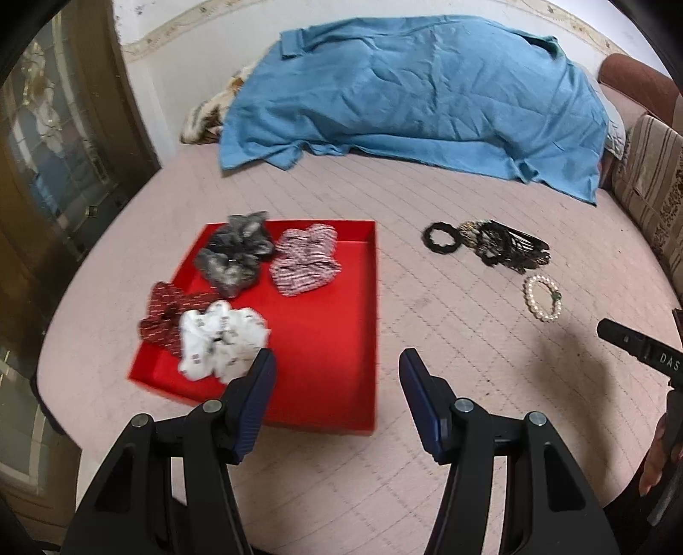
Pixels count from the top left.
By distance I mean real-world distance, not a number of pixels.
### Length of the straight line joining the spot at (x=479, y=258) and the spot at (x=357, y=243)?
Roughly 16.2 cm in a straight line.

### Length of the straight line joining the spot at (x=293, y=125) and the spot at (x=220, y=178)?
Roughly 19.7 cm in a straight line.

### Length of the straight line joining the spot at (x=258, y=327) and the spot at (x=253, y=346)?
Roughly 1.9 cm in a straight line.

